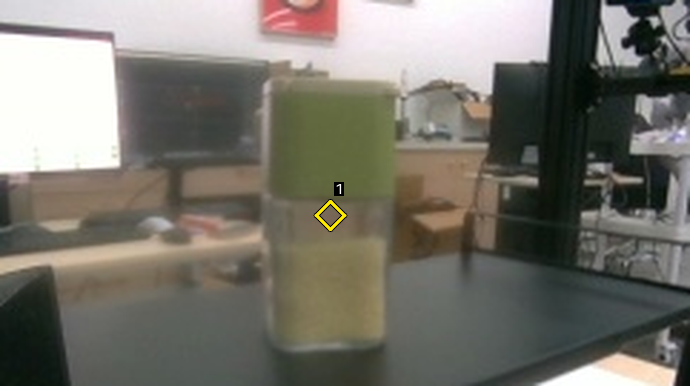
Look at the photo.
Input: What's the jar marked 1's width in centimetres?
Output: 6.0 centimeters.
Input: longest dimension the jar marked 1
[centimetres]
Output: 12.4 centimeters.
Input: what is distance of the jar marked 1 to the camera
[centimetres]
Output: 28.4 centimeters.
